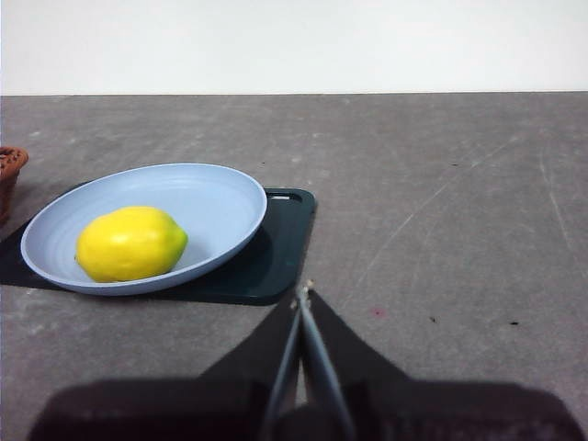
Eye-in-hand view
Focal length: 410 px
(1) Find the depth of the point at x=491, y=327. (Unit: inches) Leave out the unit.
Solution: 10.8
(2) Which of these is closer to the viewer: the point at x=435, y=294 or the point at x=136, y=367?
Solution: point at x=136, y=367
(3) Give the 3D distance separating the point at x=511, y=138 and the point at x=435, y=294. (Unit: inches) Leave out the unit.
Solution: 12.9
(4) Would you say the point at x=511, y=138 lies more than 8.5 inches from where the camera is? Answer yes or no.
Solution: Yes
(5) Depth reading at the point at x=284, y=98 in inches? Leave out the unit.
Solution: 28.5
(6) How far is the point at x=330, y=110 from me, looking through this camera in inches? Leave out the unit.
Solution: 26.0
